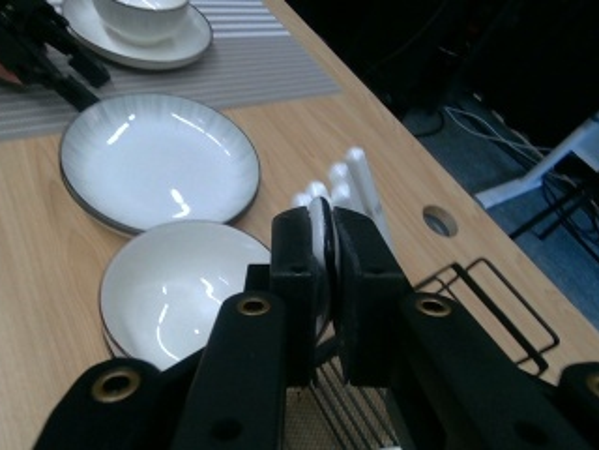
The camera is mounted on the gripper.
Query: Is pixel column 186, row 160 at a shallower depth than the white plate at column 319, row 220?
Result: nope
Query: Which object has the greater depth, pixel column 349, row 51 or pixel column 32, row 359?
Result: pixel column 349, row 51
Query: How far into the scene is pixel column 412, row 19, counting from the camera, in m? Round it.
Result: 1.46 meters
